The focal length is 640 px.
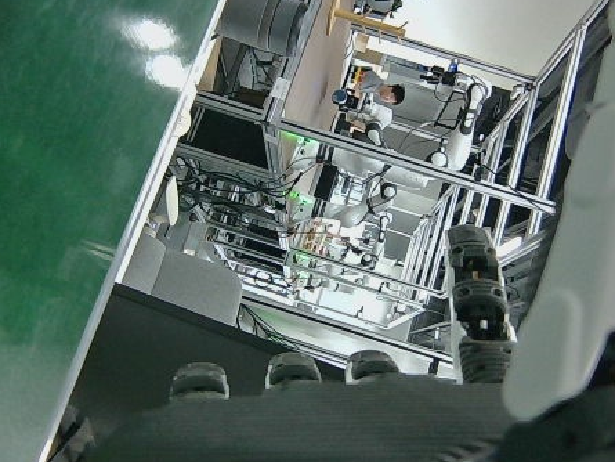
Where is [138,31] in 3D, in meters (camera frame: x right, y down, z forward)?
(-0.054, -0.064, 0.207)

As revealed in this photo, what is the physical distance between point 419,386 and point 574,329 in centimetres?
3.8

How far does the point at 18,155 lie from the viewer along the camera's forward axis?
16.2 centimetres

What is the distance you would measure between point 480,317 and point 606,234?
0.121 meters

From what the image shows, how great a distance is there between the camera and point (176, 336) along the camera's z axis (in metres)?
0.460

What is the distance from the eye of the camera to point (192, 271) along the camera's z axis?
183.7 centimetres

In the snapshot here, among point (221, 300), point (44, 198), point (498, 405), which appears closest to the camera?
point (498, 405)

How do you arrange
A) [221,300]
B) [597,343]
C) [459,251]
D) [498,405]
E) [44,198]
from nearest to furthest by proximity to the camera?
[597,343] < [498,405] < [44,198] < [459,251] < [221,300]

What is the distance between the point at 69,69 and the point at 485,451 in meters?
0.142

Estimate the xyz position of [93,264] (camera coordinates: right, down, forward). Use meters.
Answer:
(-0.076, 0.012, 0.233)

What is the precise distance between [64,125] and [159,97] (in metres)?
0.067

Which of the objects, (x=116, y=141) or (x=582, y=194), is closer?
(x=582, y=194)

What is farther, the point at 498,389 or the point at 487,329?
the point at 487,329

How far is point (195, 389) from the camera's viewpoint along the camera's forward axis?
0.166m

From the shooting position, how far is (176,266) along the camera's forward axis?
1841mm

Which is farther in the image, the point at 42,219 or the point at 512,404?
the point at 42,219

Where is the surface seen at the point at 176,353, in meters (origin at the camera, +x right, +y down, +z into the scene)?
(-0.095, 0.089, 0.473)

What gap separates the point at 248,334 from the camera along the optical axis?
45.5 cm

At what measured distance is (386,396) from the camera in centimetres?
10.5

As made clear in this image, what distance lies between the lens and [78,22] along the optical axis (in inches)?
6.66

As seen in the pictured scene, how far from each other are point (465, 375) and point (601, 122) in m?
0.113

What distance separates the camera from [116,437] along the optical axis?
9.7 cm

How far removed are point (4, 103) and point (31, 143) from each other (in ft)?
0.061
